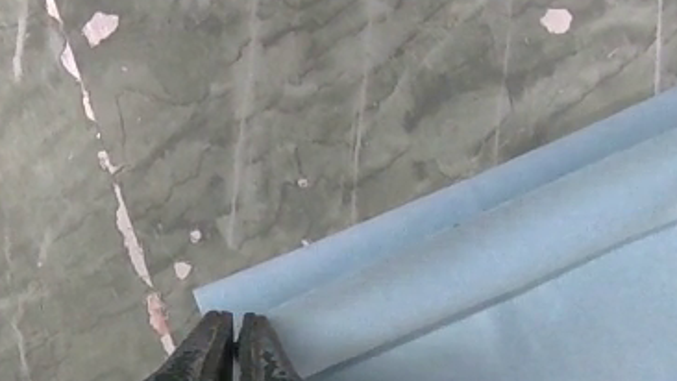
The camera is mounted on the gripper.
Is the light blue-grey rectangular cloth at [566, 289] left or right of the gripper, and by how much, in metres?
Close to 0.074 m to the right.
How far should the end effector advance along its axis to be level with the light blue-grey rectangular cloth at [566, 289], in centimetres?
2.7 cm more.
